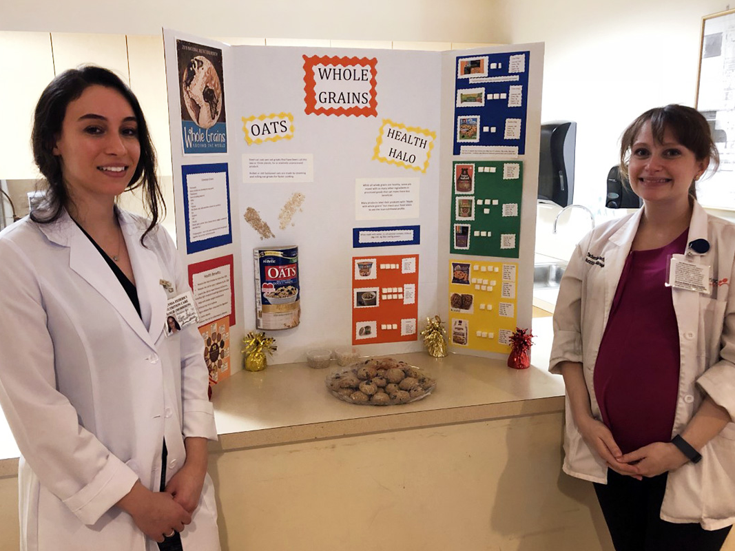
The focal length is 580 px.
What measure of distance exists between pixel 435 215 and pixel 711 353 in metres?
0.89

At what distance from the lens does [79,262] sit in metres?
1.06

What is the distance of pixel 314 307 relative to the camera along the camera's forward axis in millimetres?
1881

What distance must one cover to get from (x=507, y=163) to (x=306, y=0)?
101 inches

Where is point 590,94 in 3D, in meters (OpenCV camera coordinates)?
(1.28, -1.03, 3.35)

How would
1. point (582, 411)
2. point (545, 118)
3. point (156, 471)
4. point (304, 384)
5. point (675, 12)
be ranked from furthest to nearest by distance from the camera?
point (545, 118), point (675, 12), point (304, 384), point (582, 411), point (156, 471)

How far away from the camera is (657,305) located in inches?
52.3

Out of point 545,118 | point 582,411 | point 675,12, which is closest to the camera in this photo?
point 582,411

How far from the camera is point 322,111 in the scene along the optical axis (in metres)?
1.77

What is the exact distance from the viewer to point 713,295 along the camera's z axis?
1.30 m

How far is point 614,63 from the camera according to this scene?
10.3ft

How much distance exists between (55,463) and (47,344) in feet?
0.70

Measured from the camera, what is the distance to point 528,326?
190cm

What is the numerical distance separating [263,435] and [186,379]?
0.27 m

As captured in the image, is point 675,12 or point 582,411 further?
point 675,12

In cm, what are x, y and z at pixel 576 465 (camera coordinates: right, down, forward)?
(54, 49, 151)

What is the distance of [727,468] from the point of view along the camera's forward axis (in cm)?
132

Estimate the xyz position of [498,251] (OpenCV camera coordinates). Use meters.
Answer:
(0.42, -0.08, 1.88)

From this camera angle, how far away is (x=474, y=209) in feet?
6.15

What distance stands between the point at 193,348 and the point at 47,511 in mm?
413

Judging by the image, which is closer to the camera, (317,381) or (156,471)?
(156,471)

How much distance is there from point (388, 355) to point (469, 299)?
329 millimetres
